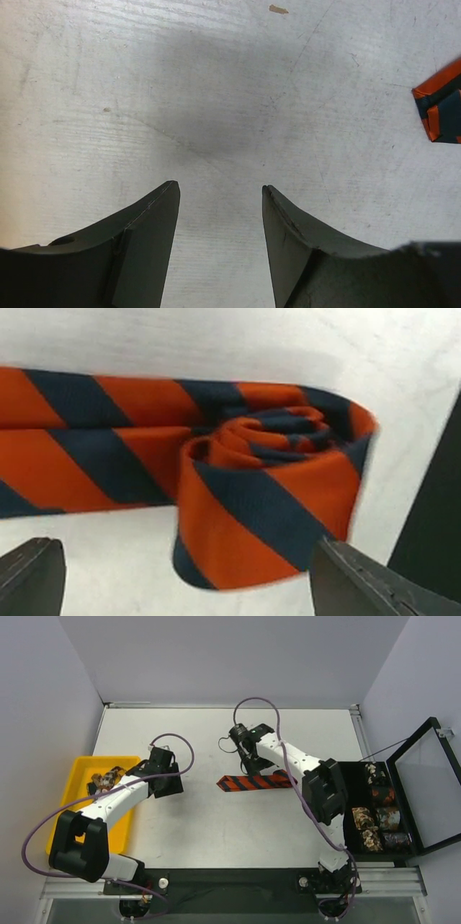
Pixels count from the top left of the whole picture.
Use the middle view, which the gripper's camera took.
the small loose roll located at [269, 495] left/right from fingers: right by 3.1 centimeters
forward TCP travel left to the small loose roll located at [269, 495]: 3.5 centimeters
